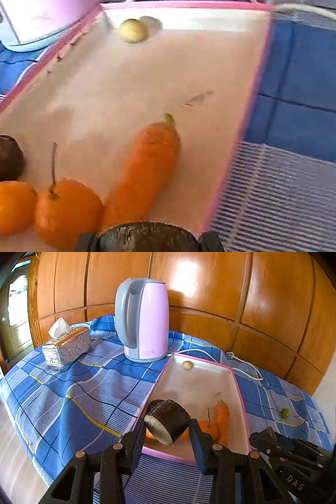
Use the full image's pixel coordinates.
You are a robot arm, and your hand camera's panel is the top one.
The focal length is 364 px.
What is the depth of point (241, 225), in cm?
19.5
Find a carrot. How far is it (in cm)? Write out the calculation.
Position in the image: (146, 166)
Edges: (122, 165), (166, 187)
Span in the image = √((166 − 122)² + (187 − 165)²) = 49 px
True span ≈ 2.8 cm
Distance = focal length × true span / span in the image = 364 × 2.8 / 49 = 20.8 cm
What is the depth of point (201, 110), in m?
0.262
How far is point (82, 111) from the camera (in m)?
0.292
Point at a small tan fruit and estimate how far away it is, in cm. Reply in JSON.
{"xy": [132, 29], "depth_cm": 34.0}
